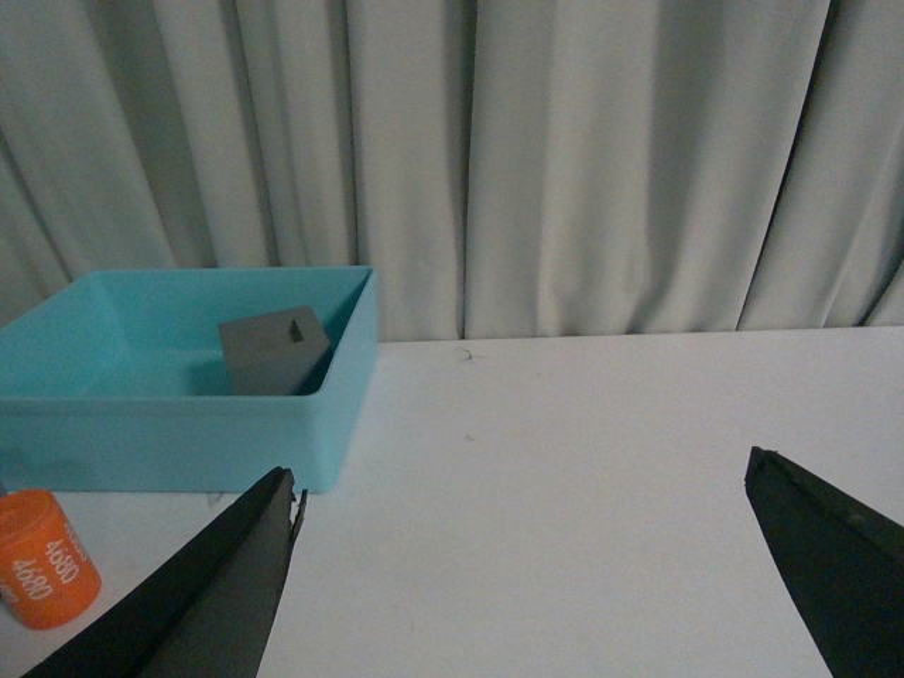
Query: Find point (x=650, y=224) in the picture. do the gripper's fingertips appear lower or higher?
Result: lower
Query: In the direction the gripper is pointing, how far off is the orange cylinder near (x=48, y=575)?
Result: 0.148 metres
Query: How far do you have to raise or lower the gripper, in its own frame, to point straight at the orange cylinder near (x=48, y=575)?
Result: 0.223 metres down
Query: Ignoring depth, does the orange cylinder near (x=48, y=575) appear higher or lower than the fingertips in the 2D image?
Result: lower
